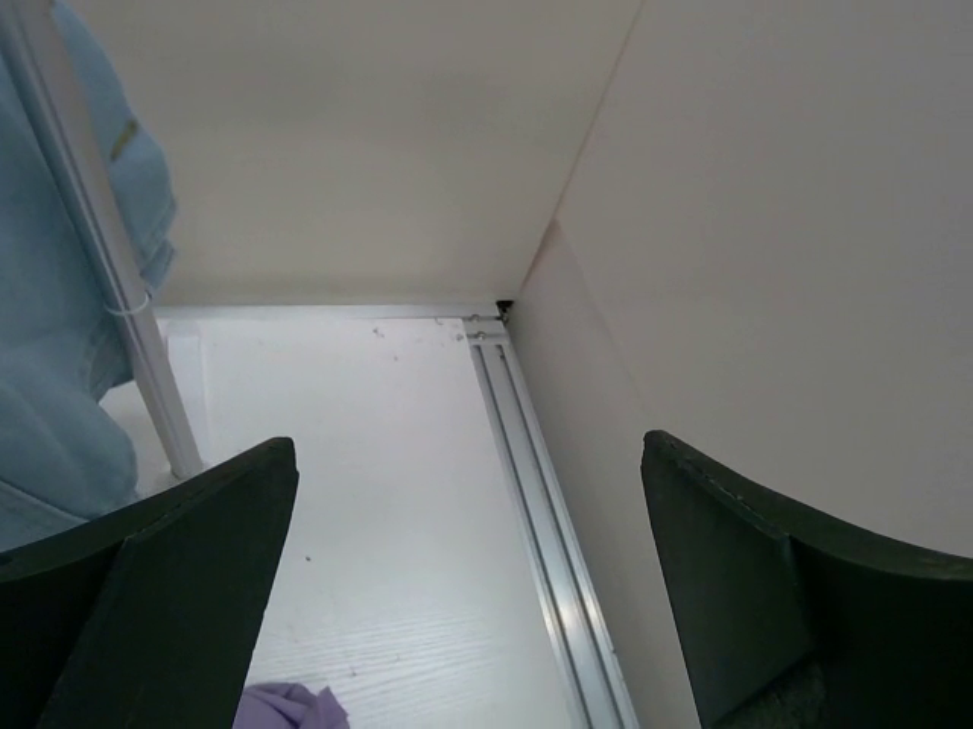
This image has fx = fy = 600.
How far forward until the jaws are level with the cloth at (x=69, y=471)? Use cm. Just the number. -> 5.4
Tell me the sideways offset of the cloth at (x=69, y=471) relative to the end effector. Use cm. Just the number. Positive means right. -> -18.0
